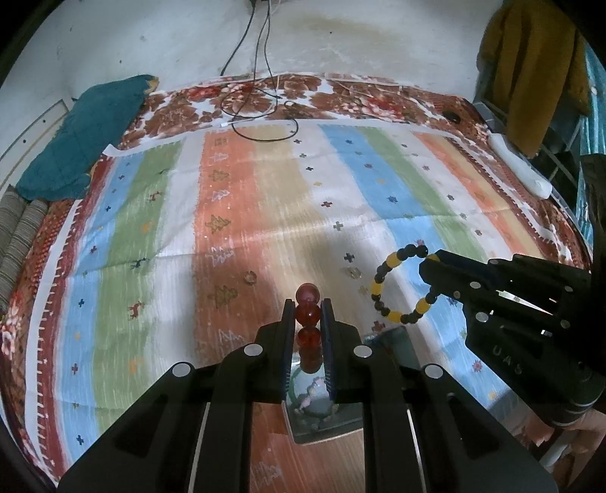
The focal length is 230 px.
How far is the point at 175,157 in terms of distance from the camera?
0.464 meters

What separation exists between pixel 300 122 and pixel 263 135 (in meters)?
0.138

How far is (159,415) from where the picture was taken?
0.042 metres

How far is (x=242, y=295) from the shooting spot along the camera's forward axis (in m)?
0.294

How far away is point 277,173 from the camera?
1.472 ft

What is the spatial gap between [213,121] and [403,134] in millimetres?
599

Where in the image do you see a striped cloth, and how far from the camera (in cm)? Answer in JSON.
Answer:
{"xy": [264, 197], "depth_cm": 40.5}

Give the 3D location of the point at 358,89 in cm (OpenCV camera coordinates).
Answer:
(20.5, -63.9, 75.2)

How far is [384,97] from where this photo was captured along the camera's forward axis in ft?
2.484

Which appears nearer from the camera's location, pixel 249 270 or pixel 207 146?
pixel 249 270

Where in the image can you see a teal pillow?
[83,140]

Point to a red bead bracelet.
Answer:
(308,315)

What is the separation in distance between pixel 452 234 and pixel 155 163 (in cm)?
68.5

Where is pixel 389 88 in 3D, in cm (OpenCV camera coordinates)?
(35.8, -70.2, 79.1)

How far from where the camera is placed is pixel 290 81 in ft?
2.351

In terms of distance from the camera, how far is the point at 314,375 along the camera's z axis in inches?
9.46

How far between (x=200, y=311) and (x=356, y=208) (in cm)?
30.5

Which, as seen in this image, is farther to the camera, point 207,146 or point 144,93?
point 144,93

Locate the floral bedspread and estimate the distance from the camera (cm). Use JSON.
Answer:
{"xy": [341, 94], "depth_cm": 72.7}

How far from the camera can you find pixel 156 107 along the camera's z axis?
1.957 ft
